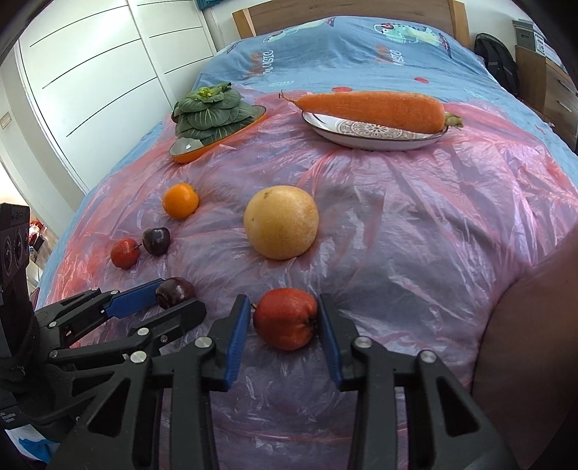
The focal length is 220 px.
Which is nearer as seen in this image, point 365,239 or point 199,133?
point 365,239

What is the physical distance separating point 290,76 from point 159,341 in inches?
28.17

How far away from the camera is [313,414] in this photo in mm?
83

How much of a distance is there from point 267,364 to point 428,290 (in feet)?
0.309

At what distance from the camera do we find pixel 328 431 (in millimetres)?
75

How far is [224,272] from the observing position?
14.9 cm

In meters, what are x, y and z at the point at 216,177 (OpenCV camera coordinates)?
(-0.070, -0.068, 0.220)

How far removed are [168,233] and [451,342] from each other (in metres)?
0.236

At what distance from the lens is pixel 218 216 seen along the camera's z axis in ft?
0.625

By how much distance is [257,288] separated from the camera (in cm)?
13.4

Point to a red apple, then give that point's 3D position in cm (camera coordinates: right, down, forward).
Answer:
(284, 317), at (0.1, 3.5, 10.0)

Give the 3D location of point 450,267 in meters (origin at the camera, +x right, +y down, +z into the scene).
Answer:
(0.096, 0.014, 0.100)

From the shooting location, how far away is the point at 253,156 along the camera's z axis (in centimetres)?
23.0

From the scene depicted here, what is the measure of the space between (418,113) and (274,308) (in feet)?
0.785

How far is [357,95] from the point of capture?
0.674 ft

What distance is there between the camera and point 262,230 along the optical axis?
5.39 inches

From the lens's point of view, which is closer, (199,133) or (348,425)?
(348,425)

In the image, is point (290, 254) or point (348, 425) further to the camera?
point (290, 254)
